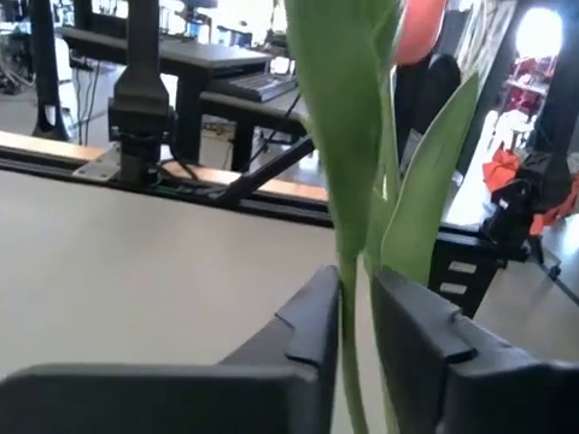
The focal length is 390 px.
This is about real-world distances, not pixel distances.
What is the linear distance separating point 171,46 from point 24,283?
977mm

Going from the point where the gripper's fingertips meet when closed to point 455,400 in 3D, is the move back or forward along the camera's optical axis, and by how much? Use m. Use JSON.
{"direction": "back", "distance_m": 0.054}

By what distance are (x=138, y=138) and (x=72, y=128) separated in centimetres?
305.5

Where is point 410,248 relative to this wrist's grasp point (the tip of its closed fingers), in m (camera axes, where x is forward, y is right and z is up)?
(0.021, 0.023, 0.009)

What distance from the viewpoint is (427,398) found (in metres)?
0.065

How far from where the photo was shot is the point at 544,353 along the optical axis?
5.647 ft

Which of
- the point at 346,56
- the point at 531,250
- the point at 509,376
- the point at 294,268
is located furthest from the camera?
the point at 531,250

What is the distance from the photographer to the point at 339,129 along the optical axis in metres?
0.096

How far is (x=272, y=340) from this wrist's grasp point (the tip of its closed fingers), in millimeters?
48

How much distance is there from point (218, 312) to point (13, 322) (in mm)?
172

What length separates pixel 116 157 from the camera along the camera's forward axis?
670 millimetres

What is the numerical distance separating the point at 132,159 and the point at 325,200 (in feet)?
1.004

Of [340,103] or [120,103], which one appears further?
[120,103]

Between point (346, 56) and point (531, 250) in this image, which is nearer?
point (346, 56)

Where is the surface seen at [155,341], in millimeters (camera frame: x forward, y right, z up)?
(353, -118, -111)

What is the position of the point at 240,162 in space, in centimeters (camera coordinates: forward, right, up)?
(164.7, -19.9, 22.8)

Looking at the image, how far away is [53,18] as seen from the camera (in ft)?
9.026

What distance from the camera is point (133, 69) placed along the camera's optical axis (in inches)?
20.72

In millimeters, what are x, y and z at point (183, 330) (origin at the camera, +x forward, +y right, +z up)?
(369, -97, -106)

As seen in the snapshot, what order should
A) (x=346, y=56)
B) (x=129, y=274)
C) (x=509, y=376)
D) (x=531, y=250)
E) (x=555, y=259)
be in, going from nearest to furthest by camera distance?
(x=509, y=376), (x=346, y=56), (x=129, y=274), (x=531, y=250), (x=555, y=259)

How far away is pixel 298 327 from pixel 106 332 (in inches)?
13.26

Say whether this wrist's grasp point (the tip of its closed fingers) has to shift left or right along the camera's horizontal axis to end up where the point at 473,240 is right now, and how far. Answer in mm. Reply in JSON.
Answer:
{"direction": "right", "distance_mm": 289}

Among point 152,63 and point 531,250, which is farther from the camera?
point 531,250

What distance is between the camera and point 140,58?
1.722ft

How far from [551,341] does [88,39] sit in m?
2.238

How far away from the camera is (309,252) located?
0.524 m

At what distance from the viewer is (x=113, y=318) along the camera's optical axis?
0.369 metres
